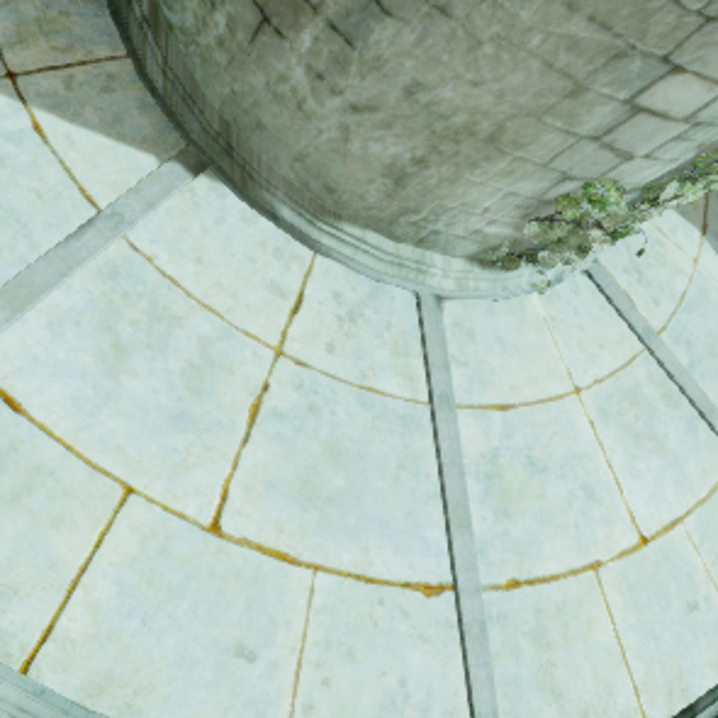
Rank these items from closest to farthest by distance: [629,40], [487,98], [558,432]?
[629,40]
[487,98]
[558,432]

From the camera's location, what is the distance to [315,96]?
546 cm

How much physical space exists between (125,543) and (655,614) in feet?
15.2

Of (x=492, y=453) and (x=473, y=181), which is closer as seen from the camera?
(x=473, y=181)

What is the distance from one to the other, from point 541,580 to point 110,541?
3.51 meters

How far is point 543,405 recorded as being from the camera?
23.6 ft

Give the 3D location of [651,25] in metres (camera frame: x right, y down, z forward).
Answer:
(1.59, -1.85, 4.33)

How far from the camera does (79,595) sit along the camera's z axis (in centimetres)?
481

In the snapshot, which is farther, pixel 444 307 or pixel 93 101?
pixel 444 307

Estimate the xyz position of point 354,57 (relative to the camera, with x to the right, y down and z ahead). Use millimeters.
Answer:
(-44, -2015, 5056)

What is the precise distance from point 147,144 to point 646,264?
17.7 ft

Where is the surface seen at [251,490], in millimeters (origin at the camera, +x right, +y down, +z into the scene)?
(-782, 917, 5573)

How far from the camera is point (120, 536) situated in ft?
16.5

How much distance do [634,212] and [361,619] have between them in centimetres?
376

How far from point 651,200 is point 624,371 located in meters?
1.85

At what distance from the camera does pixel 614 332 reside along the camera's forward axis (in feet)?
26.0

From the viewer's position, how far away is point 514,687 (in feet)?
20.3

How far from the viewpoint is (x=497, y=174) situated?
567cm

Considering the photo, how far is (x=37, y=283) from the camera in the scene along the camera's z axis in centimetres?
517

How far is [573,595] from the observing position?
672cm

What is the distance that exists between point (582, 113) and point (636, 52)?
1.91ft

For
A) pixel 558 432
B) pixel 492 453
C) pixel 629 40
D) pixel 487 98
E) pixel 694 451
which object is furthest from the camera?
pixel 694 451

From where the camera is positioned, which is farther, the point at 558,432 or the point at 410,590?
the point at 558,432
